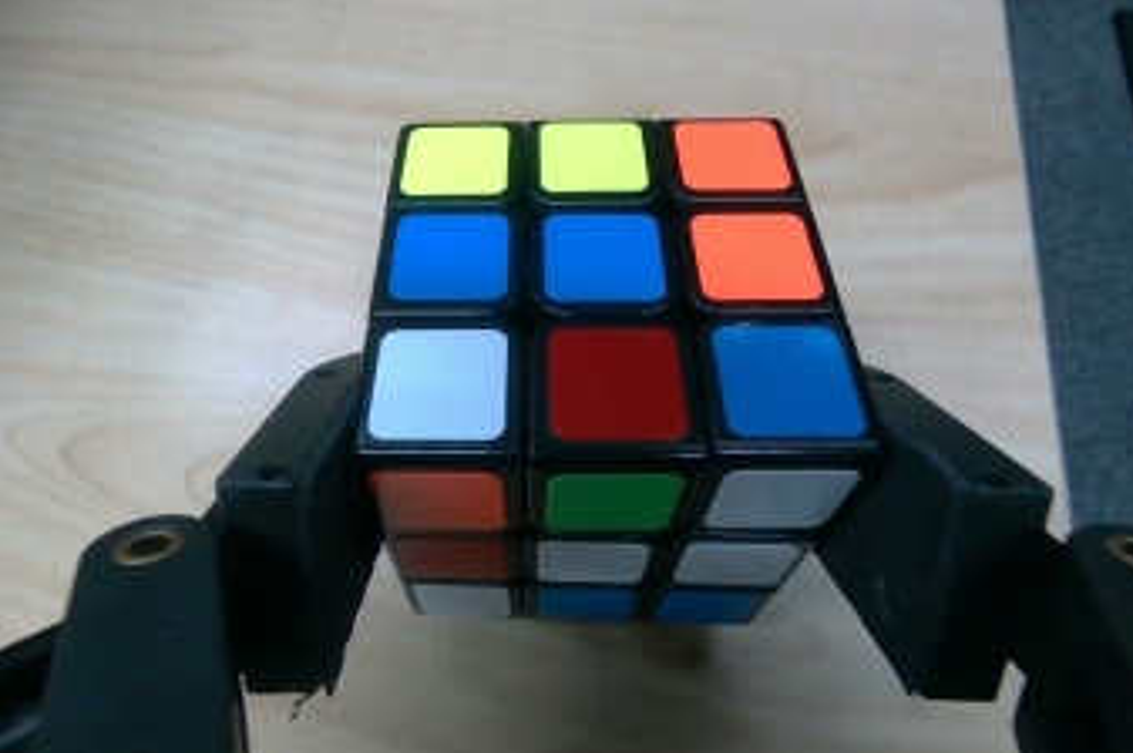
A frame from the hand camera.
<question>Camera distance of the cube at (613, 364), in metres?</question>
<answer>0.073</answer>
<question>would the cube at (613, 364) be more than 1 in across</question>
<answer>Yes.</answer>
